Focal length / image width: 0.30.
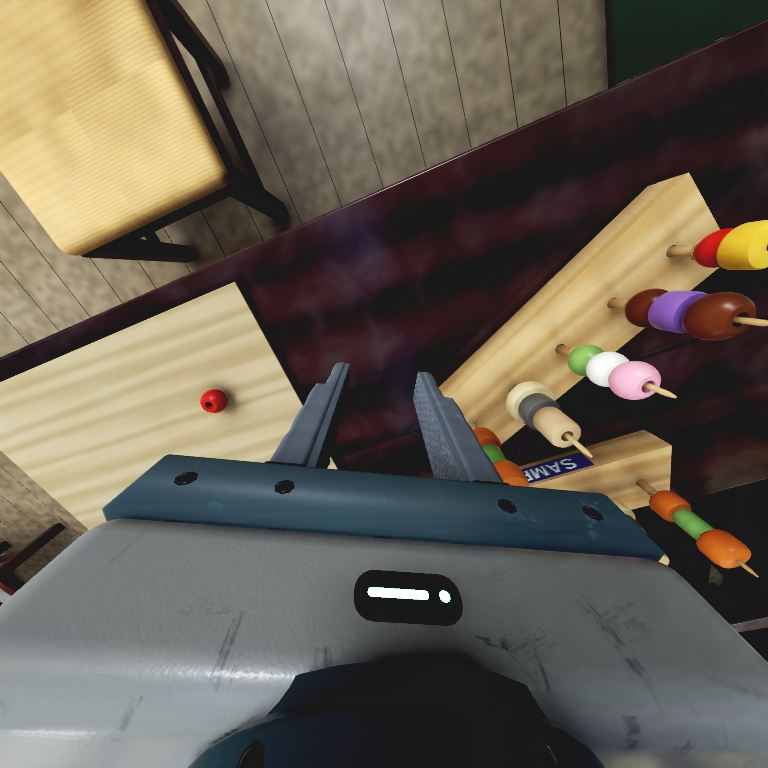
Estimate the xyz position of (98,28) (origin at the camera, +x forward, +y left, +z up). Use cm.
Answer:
(45.3, 47.8, 59.5)

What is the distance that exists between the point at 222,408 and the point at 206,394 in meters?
0.024

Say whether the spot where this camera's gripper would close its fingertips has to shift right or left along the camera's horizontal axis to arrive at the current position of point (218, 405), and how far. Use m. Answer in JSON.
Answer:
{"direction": "left", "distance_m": 0.200}

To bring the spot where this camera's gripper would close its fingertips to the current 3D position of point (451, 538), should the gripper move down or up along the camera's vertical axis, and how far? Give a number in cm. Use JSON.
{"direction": "down", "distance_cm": 3.7}

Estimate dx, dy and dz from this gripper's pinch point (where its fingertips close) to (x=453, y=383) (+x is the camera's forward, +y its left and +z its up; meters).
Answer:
(0.124, -0.087, -0.001)

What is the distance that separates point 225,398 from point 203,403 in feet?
0.077

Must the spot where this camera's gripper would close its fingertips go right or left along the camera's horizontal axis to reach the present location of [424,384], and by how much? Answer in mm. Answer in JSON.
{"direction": "right", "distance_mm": 28}

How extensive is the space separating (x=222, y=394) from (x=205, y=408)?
25 mm

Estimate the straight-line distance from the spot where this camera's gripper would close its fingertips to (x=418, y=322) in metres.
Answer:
0.144

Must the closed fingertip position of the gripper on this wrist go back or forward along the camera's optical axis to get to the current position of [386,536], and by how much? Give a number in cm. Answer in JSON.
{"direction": "back", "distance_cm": 14.7}

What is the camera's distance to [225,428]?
0.367 meters

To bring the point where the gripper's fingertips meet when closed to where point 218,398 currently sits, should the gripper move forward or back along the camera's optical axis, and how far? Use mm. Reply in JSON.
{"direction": "forward", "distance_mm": 120}

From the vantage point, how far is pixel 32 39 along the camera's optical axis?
1.496ft

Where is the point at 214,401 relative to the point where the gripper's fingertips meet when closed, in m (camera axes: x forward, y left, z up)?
(0.117, 0.203, -0.023)

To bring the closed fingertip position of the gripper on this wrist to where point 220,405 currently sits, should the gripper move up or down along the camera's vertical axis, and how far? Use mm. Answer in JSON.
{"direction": "down", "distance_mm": 28}

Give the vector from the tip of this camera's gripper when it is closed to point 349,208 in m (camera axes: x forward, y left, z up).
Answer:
(0.072, 0.035, 0.180)

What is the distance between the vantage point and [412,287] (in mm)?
311

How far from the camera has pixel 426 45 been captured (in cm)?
77.2

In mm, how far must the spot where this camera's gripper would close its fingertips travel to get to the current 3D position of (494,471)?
119

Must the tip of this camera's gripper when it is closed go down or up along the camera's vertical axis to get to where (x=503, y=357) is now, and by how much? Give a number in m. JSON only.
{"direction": "up", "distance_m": 0.028}
